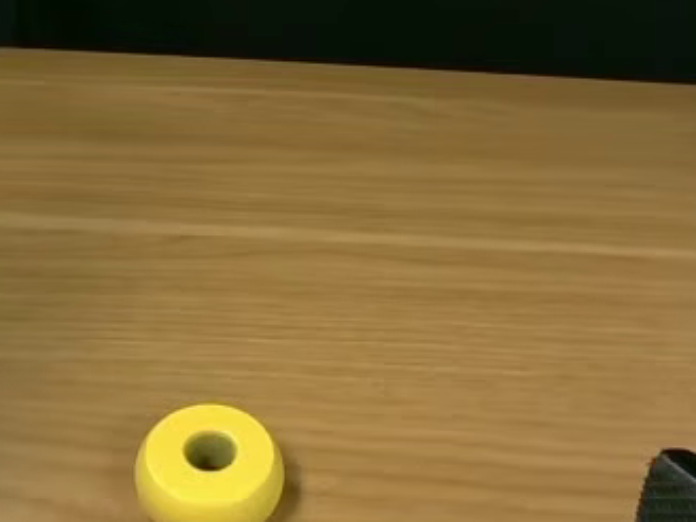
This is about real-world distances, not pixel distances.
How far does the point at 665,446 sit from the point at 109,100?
1.238 feet

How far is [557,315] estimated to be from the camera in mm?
393

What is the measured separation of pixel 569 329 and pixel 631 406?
0.154 ft

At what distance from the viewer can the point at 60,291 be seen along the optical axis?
14.25 inches

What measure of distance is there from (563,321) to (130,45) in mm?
472

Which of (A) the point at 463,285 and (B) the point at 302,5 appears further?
(B) the point at 302,5

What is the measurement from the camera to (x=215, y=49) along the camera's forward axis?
2.304 feet

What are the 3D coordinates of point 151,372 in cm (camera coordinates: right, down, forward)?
(-7.9, 4.5, 32.8)

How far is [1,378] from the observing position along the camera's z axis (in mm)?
313

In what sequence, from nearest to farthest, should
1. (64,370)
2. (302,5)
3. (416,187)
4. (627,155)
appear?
1. (64,370)
2. (416,187)
3. (627,155)
4. (302,5)

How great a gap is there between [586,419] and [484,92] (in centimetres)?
31.3

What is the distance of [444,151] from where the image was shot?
0.516 m

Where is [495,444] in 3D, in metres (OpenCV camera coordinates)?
(0.054, 0.068, 0.323)

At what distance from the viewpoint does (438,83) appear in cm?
60.2

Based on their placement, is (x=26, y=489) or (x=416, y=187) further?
(x=416, y=187)

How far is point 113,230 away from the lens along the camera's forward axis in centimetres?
40.5

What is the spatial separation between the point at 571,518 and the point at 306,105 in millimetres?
331

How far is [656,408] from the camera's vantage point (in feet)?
1.151

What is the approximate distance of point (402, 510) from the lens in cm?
29.1

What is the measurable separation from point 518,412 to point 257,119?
0.267 metres

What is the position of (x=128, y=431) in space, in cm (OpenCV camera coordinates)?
(-8.1, 6.3, 30.1)

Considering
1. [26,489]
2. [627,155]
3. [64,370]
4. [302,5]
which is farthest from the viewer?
[302,5]

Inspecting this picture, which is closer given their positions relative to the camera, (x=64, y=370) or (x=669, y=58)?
(x=64, y=370)
